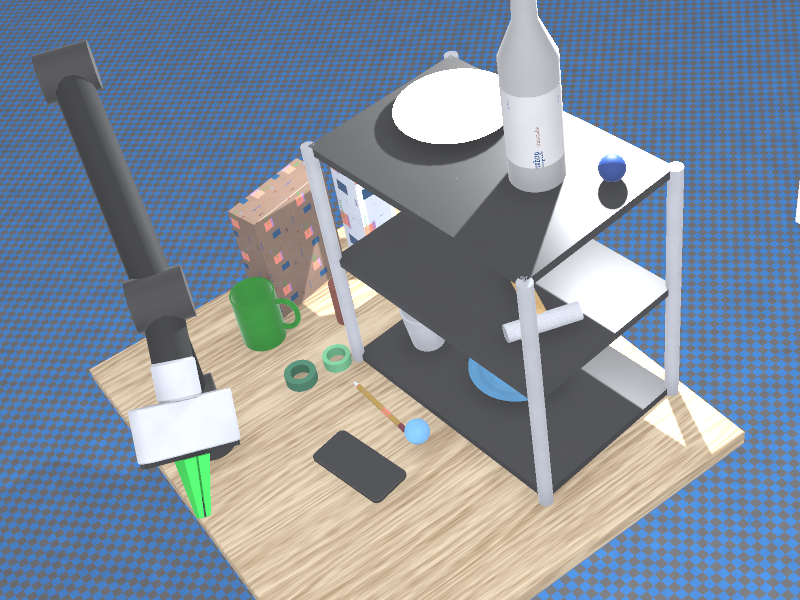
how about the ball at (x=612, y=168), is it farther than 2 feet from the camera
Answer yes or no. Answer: Yes
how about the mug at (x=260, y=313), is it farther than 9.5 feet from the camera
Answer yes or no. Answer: No
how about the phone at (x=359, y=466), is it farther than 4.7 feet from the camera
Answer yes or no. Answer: Yes
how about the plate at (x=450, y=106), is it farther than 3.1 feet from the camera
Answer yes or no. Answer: Yes
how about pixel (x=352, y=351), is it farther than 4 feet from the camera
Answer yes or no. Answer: Yes
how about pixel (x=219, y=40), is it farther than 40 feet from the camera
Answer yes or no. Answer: No
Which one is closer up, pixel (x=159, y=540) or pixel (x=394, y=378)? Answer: Pixel (x=394, y=378)
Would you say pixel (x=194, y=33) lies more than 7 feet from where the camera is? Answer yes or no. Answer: Yes
